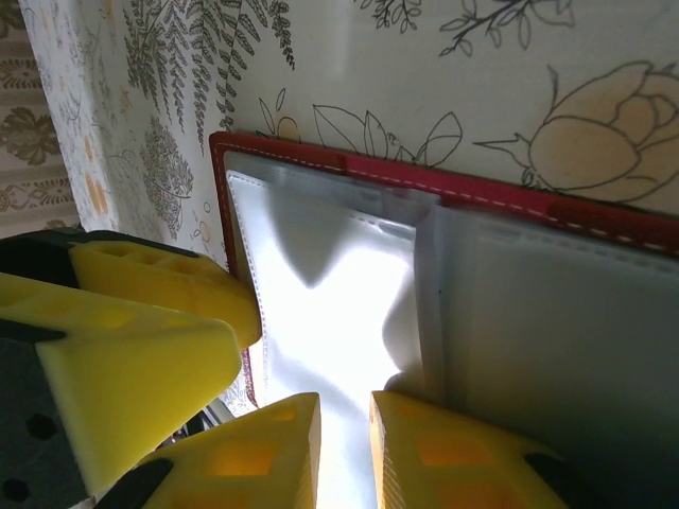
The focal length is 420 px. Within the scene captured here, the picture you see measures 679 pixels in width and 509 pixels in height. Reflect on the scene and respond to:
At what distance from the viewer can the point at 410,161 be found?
0.08m

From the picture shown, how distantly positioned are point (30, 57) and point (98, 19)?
377mm

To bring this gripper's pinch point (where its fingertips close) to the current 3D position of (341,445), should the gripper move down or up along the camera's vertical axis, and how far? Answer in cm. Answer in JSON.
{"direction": "down", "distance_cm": 2.0}

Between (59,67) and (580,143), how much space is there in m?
0.40

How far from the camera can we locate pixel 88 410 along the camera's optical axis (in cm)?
8.3

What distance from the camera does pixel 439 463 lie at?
69 millimetres

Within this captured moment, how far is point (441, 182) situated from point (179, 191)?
0.14 meters

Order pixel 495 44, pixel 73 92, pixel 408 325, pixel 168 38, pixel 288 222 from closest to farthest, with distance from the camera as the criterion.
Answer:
pixel 495 44 → pixel 408 325 → pixel 288 222 → pixel 168 38 → pixel 73 92

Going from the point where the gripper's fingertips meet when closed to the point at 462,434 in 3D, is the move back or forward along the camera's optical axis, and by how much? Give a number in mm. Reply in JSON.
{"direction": "back", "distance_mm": 23}

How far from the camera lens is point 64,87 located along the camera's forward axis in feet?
1.11

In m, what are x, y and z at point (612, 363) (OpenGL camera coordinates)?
(0.037, -0.015, -0.057)

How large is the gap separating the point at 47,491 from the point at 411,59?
112mm

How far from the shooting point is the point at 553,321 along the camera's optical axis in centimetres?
6.2

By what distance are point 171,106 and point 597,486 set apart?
17.4cm

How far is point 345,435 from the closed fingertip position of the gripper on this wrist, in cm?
2.8

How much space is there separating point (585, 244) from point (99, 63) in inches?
10.53

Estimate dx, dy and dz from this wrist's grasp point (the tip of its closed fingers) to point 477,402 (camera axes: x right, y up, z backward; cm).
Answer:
(2.4, 0.8, 1.6)

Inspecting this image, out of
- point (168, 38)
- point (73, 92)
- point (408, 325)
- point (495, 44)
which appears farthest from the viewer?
point (73, 92)

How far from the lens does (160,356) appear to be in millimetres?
91

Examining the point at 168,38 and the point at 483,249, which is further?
the point at 168,38

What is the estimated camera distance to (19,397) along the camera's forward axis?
0.266 feet

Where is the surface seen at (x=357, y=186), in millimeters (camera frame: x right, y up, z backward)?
(3, 14, -83)

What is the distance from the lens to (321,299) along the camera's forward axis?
0.10 metres

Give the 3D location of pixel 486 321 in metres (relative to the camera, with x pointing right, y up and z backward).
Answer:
(0.025, -0.012, -0.070)

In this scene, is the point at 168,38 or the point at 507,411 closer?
the point at 507,411

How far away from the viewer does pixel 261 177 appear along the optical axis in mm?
110

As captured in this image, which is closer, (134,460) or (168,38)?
(134,460)
